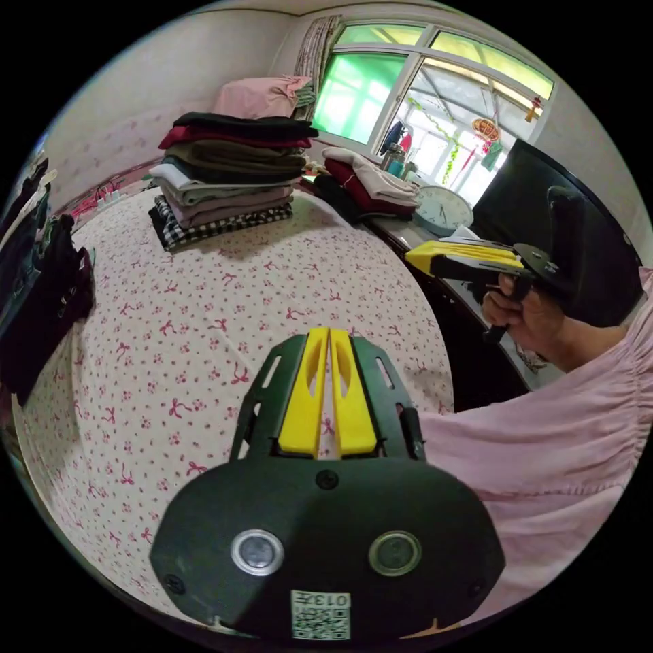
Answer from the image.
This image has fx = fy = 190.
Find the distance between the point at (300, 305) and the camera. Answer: 36.5 centimetres
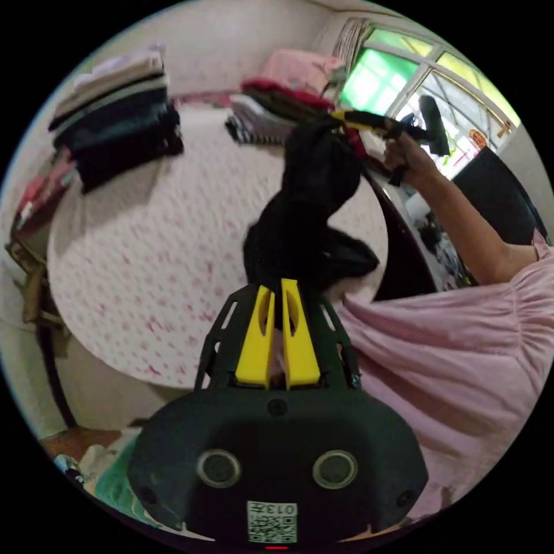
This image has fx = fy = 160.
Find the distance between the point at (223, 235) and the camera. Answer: 33.8 centimetres
